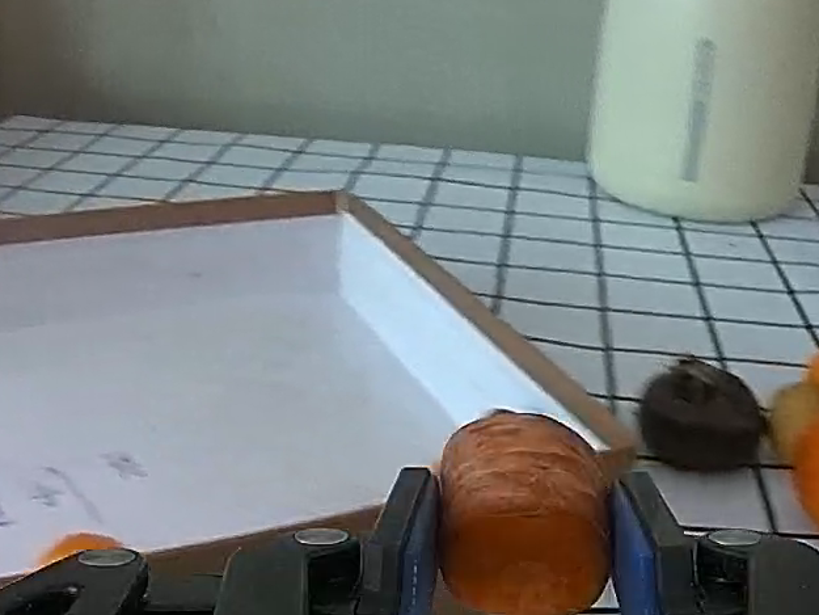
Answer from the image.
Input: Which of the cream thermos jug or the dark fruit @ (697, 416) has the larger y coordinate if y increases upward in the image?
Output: The cream thermos jug.
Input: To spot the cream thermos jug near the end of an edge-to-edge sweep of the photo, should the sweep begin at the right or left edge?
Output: Left.
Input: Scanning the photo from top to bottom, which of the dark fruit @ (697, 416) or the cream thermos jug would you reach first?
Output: The cream thermos jug.
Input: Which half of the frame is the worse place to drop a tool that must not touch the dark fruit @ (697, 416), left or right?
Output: Right.
